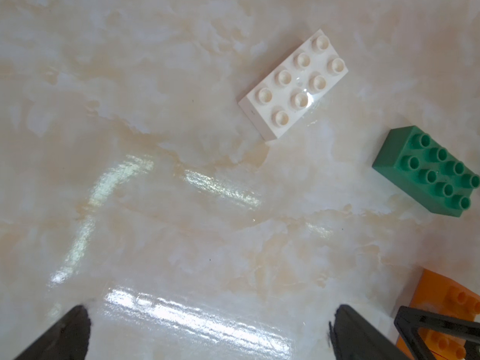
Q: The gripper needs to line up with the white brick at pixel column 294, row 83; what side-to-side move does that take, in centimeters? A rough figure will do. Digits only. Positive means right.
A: 5
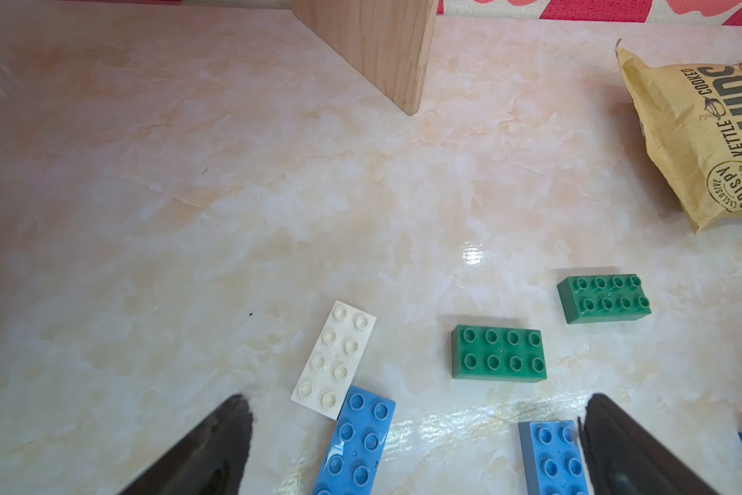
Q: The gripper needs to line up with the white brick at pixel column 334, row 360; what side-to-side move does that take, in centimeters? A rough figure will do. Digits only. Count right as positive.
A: -6
